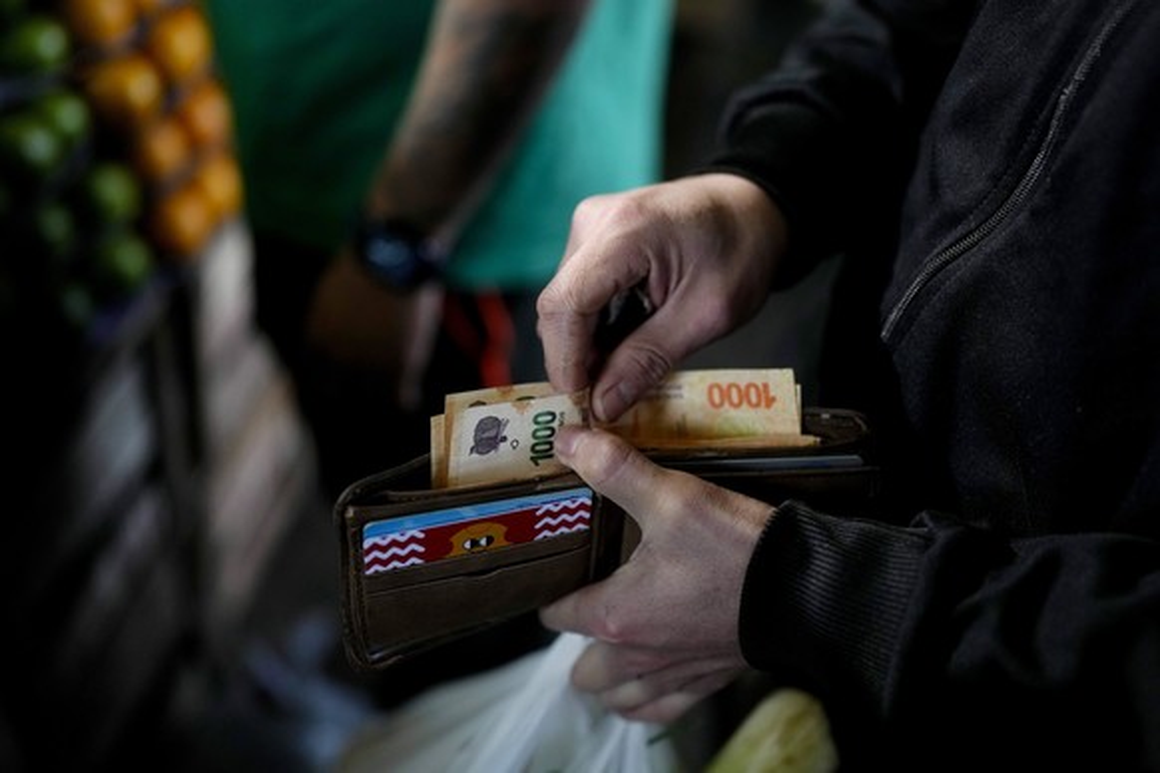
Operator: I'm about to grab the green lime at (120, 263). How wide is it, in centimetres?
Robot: 5.1
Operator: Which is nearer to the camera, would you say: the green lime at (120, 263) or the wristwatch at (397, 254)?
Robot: wristwatch
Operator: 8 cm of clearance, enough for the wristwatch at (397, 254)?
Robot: Yes
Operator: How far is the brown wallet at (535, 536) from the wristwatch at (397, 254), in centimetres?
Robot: 38.5
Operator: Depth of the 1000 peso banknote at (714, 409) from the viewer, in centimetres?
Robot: 70.5
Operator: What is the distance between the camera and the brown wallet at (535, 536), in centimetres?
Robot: 69.3
